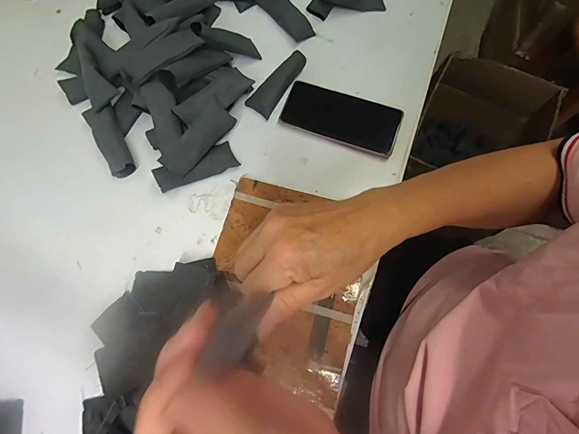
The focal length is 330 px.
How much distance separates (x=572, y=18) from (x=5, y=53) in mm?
1246

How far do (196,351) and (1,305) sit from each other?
406 millimetres

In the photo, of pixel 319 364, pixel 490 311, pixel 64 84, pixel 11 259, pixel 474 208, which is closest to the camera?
pixel 474 208

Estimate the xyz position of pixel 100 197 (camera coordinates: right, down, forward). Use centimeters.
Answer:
(-25.1, -2.6, 44.5)

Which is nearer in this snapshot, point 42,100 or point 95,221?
point 95,221

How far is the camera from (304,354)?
372mm

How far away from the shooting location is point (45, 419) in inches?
14.59

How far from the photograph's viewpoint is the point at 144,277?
40.6 centimetres

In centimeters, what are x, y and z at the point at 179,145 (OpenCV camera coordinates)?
(-13.5, -8.8, 40.4)

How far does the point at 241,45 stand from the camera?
1.557 feet

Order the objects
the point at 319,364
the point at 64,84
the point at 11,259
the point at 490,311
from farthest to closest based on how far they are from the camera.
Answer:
the point at 64,84
the point at 11,259
the point at 319,364
the point at 490,311

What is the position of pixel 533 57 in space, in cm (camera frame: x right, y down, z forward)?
(74.0, -48.4, 97.7)

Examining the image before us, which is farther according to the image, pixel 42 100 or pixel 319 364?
pixel 42 100

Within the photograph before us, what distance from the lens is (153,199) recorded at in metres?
0.44

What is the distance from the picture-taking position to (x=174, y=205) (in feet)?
1.43

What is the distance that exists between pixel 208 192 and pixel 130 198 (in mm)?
103

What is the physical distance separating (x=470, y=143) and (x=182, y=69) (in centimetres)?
91.1

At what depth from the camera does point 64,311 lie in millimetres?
402

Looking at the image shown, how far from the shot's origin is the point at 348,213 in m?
0.23

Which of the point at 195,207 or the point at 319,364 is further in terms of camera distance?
the point at 195,207

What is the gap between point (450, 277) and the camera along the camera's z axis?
0.39 meters

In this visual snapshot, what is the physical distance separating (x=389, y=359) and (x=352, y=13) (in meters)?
0.50

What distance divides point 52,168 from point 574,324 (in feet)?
1.92
